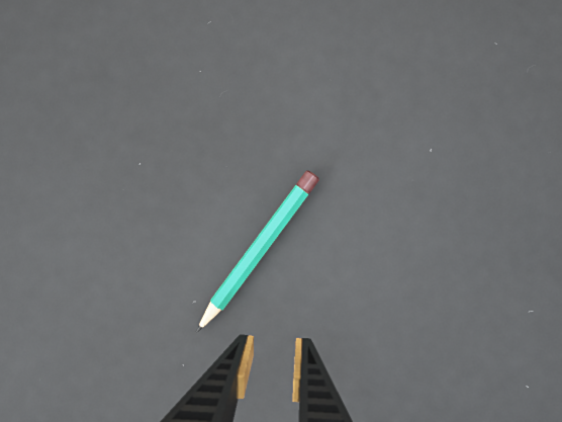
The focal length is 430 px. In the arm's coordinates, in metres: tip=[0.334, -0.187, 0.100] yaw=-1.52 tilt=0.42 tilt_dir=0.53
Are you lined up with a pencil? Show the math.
Pencil: pixel (260, 246)
Where the gripper would land: (308, 324)
Gap right in the image ≈ -0.027 m
Gap up in the image ≈ 0.040 m
Image right, in the arm's axes = (cos(yaw), sin(yaw)) = (cos(-1.52), sin(-1.52)) = (0.051, -0.999)
Image up, in the arm's axes = (-sin(yaw), cos(yaw)) = (0.999, 0.051)
Move = gap right × image right + gap up × image up = -0.027 × (0.051, -0.999) + 0.040 × (0.999, 0.051) = (0.039, 0.029) m
Goal = tip + move = (0.334, -0.187) + (0.039, 0.029) = (0.373, -0.158) m
Length of the move = √(0.039² + 0.029²) = 0.049 m
Lined up (within 0.02 m)? 0.049 ≥ 0.02, so no
